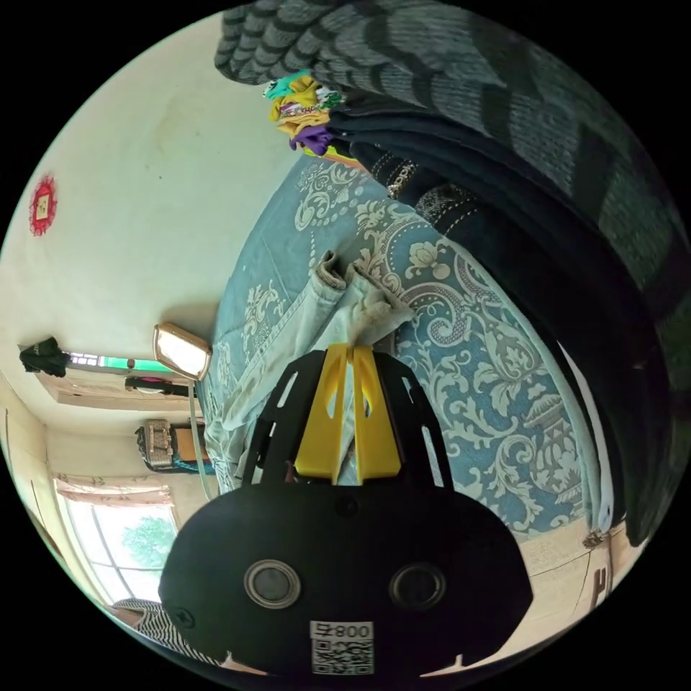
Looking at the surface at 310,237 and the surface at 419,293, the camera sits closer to the surface at 419,293.
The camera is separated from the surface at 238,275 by 68.7 centimetres.
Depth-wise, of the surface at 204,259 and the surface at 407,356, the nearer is the surface at 407,356.
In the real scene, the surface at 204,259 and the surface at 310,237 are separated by 62.2 centimetres, point to point.
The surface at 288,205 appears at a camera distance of 46.1 centimetres.
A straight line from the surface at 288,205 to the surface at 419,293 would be 48.8 centimetres long.
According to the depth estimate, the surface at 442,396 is 18.3 centimetres from the camera.
